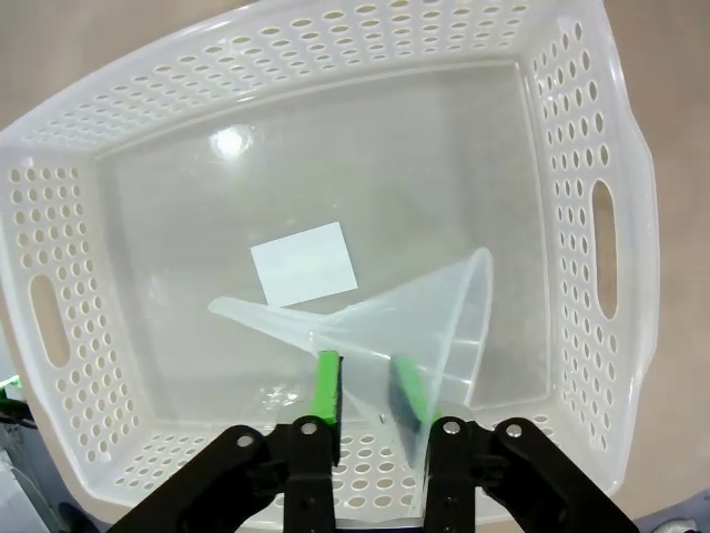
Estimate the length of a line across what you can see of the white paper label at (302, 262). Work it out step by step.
True span ≈ 3.6 cm
Edges: (294, 235), (313, 299)
Span in pixels = √((313 − 294)² + (299 − 235)²) = 67 px
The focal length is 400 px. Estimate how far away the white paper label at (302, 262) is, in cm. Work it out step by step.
Depth = focal length × true span / span in pixels = 400 × 3.6 / 67 = 21.5 cm
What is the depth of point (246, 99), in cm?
19.4
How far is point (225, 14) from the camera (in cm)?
11.6
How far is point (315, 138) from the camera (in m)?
0.20
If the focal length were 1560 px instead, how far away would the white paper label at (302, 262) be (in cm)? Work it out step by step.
Depth = focal length × true span / span in pixels = 1560 × 3.6 / 67 = 83.8 cm
